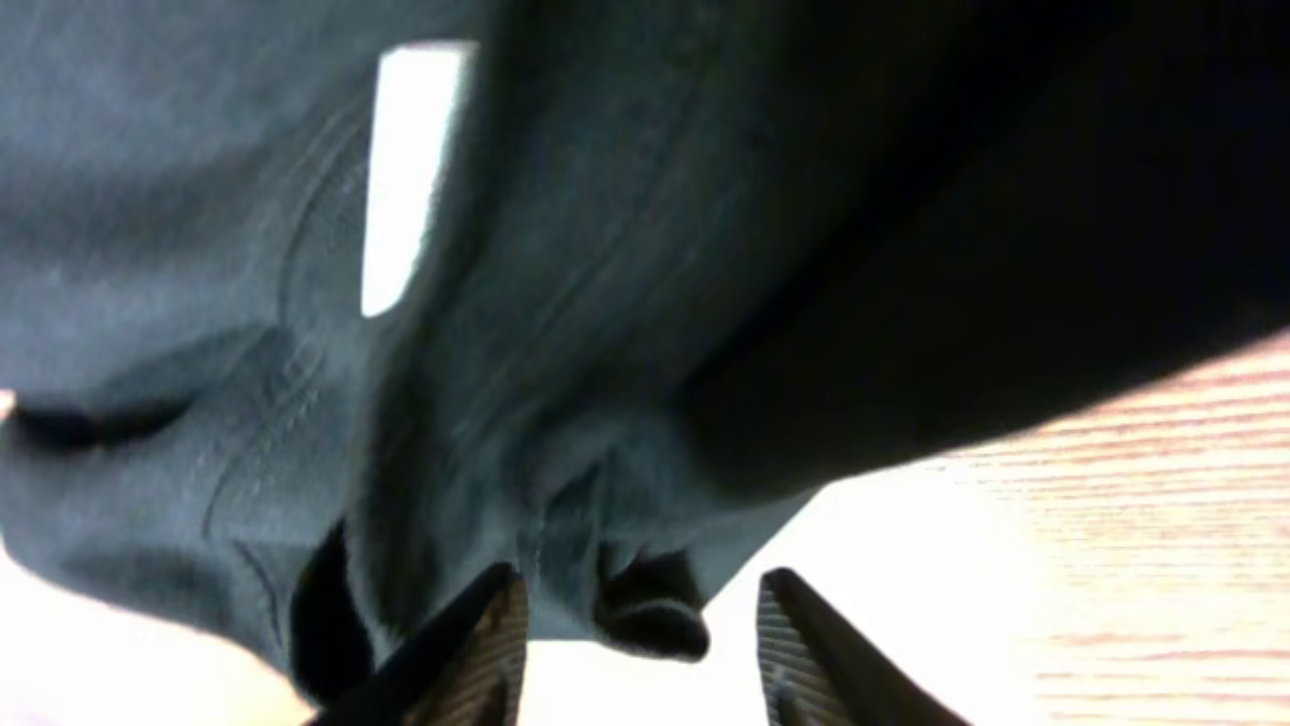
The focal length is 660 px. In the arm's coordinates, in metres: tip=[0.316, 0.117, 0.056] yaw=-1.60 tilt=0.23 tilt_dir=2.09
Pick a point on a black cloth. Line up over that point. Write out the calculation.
Black cloth: at (839, 230)
Going straight down, the gripper lands at: (696, 369)
Error right in the image ≈ 0.025 m
Error up in the image ≈ 0.040 m
Image right, in the arm's axes = (cos(yaw), sin(yaw)) = (cos(-1.60), sin(-1.60)) = (-0.029, -1.000)
Image up, in the arm's axes = (-sin(yaw), cos(yaw)) = (1.000, -0.029)
Move = error right · image right + error up · image up = 0.025 · (-0.029, -1.000) + 0.040 · (1.000, -0.029) = (0.039, -0.026) m
New position = tip + move = (0.316, 0.117) + (0.039, -0.026) = (0.355, 0.091) m
Length of the move = √(0.039² + (-0.026)²) = 0.047 m
Lined up before moving (within 0.02 m)? 0.047 ≥ 0.02, so no
